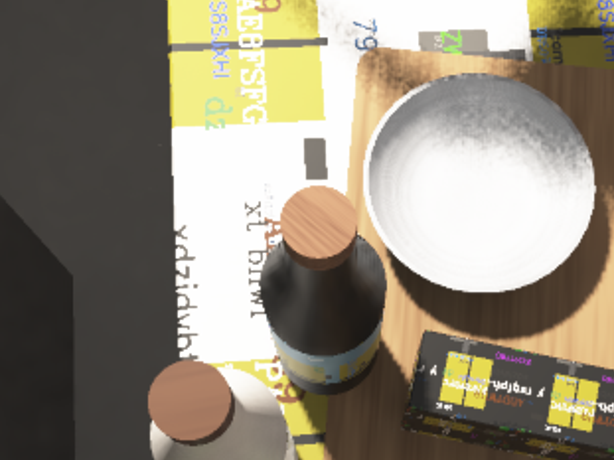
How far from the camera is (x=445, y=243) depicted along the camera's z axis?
656 mm

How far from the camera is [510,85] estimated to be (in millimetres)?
655

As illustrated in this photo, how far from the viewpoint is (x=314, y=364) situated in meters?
0.545

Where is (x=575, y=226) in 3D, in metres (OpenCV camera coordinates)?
(0.160, -0.003, 0.631)

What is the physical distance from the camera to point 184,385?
40.6 cm

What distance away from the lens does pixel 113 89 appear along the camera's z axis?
5.180ft

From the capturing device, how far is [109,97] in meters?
1.575

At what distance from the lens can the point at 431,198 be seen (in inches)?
26.22

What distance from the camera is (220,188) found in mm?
677

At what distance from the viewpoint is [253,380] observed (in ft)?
1.621
